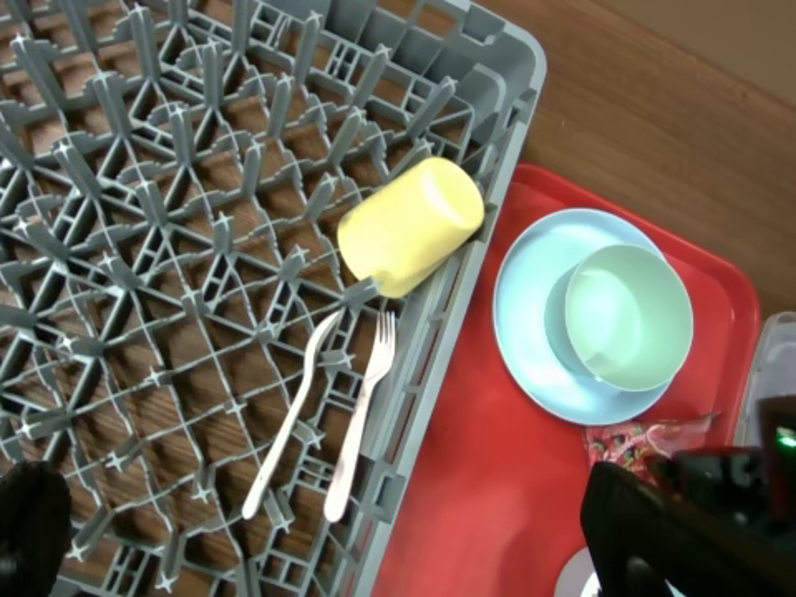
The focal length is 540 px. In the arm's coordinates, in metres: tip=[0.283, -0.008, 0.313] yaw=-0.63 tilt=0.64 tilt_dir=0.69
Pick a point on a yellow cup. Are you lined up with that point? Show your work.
Yellow cup: at (412, 224)
Going straight down, the gripper lands at: (245, 409)
Offset right in the picture ≈ 0.100 m
Offset up in the picture ≈ 0.124 m
Picture right, in the arm's axes = (cos(yaw), sin(yaw)) = (cos(-0.63), sin(-0.63)) = (0.808, -0.589)
Picture up, in the arm's axes = (-sin(yaw), cos(yaw)) = (0.589, 0.808)
Move = offset right × picture right + offset up × picture up = 0.100 × (0.808, -0.589) + 0.124 × (0.589, 0.808) = (0.154, 0.041) m
Goal = tip + move = (0.283, -0.008) + (0.154, 0.041) = (0.437, 0.033) m
Length of the move = √(0.154² + 0.041²) = 0.159 m
Lined up (within 0.02 m)? 0.159 ≥ 0.02, so no
